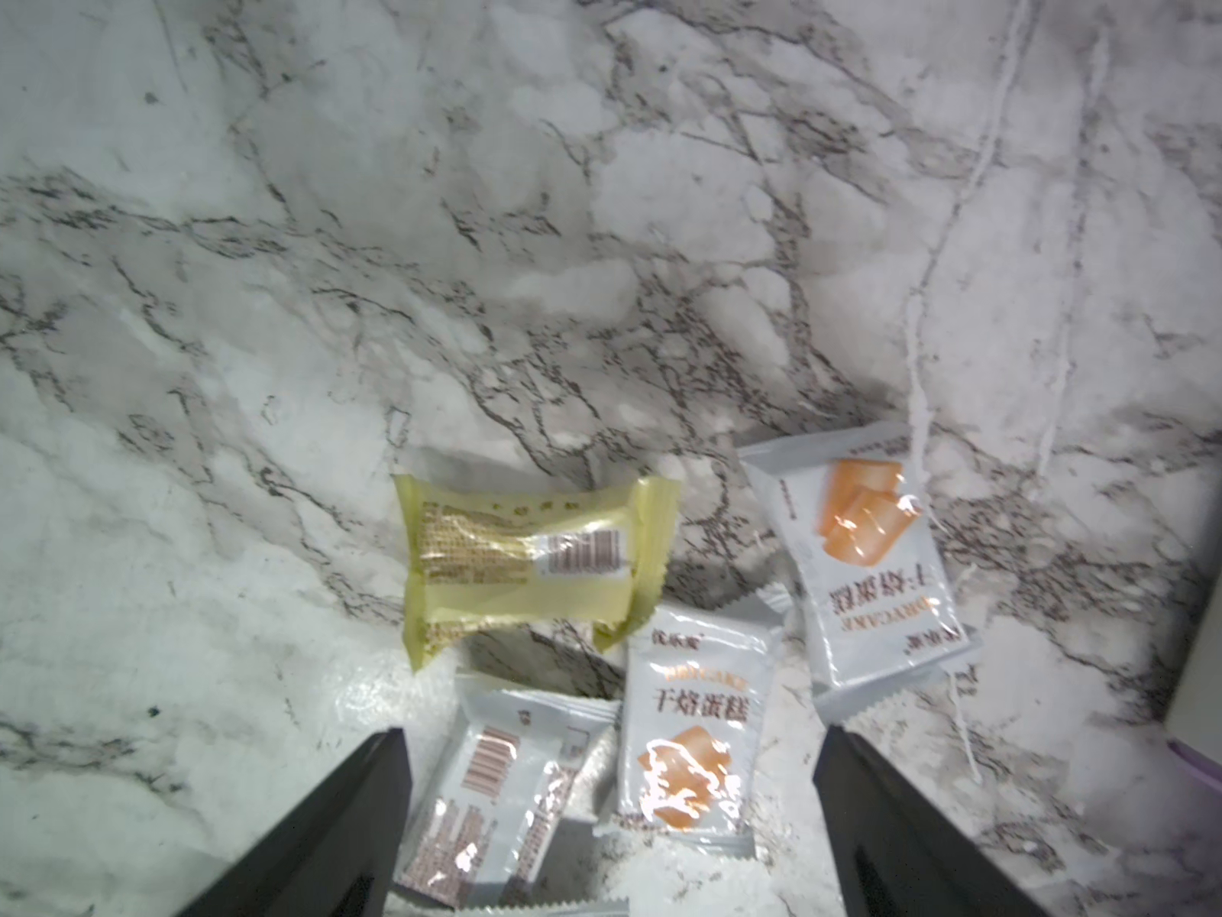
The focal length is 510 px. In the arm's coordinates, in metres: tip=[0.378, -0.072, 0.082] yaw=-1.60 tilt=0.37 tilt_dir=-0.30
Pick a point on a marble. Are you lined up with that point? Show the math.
Marble: at (261, 253)
Going straight down, the gripper lands at: (585, 626)
Gap right in the picture ≈ -0.093 m
Gap up in the picture ≈ 0.102 m
Picture right, in the arm's axes = (cos(yaw), sin(yaw)) = (cos(-1.60), sin(-1.60)) = (-0.029, -1.000)
Picture up, in the arm's axes = (-sin(yaw), cos(yaw)) = (1.000, -0.029)
Move = gap right * picture right + gap up * picture up = -0.093 * (-0.029, -1.000) + 0.102 * (1.000, -0.029) = (0.105, 0.090) m
New position = tip + move = (0.378, -0.072) + (0.105, 0.090) = (0.483, 0.018) m
Length of the move = sqrt(0.105^2 + 0.090^2) = 0.138 m
Lined up (within 0.02 m)? 0.138 >= 0.02, so no
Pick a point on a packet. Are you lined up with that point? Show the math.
Packet: at (515, 558)
Going straight down, the gripper lands at: (585, 626)
Gap right in the picture ≈ -0.020 m
Gap up in the picture ≈ 0.020 m
Picture right, in the arm's axes = (cos(yaw), sin(yaw)) = (cos(-1.60), sin(-1.60)) = (-0.029, -1.000)
Picture up, in the arm's axes = (-sin(yaw), cos(yaw)) = (1.000, -0.029)
Move = gap right * picture right + gap up * picture up = -0.020 * (-0.029, -1.000) + 0.020 * (1.000, -0.029) = (0.021, 0.019) m
New position = tip + move = (0.378, -0.072) + (0.021, 0.019) = (0.399, -0.053) m
Length of the move = sqrt(0.021^2 + 0.019^2) = 0.028 m
Lined up (within 0.02 m)? 0.028 >= 0.02, so no
